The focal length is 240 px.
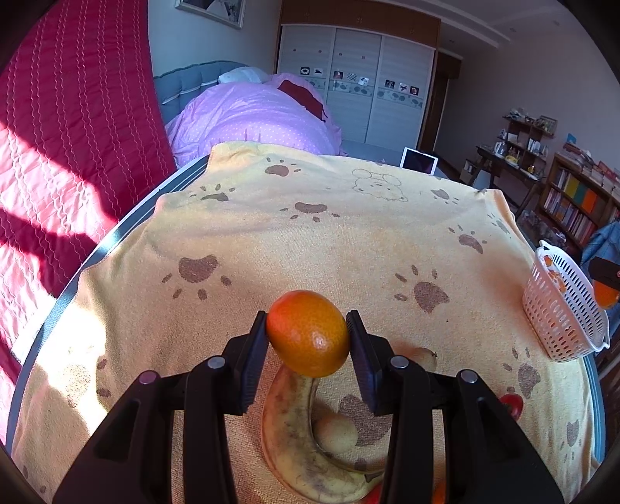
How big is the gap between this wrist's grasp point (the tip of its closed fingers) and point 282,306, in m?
0.03

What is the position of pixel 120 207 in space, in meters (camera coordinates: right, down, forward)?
(-0.663, -0.173, 0.641)

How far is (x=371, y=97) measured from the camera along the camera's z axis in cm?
291.8

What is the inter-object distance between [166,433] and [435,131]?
19.865 ft

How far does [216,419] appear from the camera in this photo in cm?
5.0

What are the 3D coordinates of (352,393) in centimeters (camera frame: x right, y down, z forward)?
(3.2, 9.6, 14.6)

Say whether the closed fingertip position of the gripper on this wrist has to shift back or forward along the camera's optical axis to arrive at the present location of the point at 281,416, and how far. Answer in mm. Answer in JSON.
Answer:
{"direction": "back", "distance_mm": 21}

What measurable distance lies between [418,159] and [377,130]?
235.3 centimetres

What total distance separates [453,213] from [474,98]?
4.46 meters

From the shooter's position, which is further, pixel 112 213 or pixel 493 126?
pixel 493 126

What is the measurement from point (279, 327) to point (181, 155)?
1234 mm

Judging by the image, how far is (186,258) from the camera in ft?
0.74

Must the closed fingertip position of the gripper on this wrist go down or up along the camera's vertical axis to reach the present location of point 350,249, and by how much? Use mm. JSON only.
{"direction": "up", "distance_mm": 42}

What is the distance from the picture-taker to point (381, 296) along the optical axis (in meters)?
0.21

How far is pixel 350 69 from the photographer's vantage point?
270.3 centimetres

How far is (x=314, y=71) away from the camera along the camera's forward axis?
280.2 centimetres

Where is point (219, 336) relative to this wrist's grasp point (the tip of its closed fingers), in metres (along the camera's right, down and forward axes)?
(-0.068, 0.028, 0.038)

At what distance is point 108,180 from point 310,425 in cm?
90.1

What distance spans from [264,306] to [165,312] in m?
0.09

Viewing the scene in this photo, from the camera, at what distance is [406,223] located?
306 mm

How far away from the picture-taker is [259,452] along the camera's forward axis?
0.11m

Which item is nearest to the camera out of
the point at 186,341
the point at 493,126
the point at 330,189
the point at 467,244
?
the point at 186,341

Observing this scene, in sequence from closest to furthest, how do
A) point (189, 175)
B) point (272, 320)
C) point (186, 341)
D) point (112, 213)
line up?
point (272, 320)
point (186, 341)
point (189, 175)
point (112, 213)

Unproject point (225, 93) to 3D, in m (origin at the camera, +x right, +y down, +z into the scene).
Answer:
(-0.472, -0.931, 1.075)

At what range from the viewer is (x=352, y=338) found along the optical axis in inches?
3.96

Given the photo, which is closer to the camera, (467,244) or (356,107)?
(467,244)

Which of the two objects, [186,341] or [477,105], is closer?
[186,341]
